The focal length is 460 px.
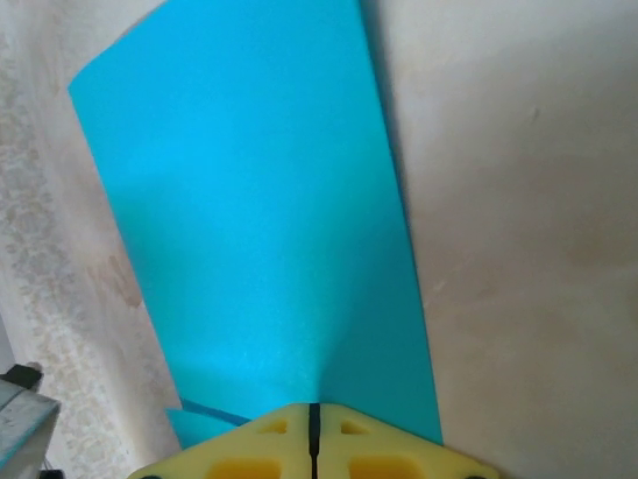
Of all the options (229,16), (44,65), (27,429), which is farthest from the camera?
(44,65)

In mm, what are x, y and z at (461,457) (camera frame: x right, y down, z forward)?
(21, 33, 67)

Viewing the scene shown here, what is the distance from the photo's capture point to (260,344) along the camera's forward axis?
4.11 inches

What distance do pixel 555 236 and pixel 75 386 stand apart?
328 millimetres

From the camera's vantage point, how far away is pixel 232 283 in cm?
10.6

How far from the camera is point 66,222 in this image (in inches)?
8.25

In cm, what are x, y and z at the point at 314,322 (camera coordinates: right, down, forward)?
(-0.1, 1.6, 8.7)

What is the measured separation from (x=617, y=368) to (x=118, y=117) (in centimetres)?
12.5

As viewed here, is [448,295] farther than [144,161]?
No

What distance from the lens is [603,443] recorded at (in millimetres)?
53

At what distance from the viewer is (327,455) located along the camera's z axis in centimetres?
6.8

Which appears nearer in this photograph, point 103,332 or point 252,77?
point 252,77

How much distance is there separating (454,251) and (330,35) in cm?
3.5

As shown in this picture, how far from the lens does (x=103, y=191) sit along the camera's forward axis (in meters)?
0.163

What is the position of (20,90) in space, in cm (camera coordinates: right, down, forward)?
(-14.1, -7.0, 21.5)

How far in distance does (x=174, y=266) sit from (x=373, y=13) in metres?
0.088

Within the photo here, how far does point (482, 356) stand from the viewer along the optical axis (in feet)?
0.206

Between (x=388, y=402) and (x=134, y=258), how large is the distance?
0.101m

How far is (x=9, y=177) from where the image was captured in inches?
11.39

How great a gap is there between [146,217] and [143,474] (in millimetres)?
82

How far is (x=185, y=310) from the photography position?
12.9cm

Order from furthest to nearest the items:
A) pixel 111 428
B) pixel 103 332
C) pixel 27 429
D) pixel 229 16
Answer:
pixel 111 428, pixel 103 332, pixel 27 429, pixel 229 16
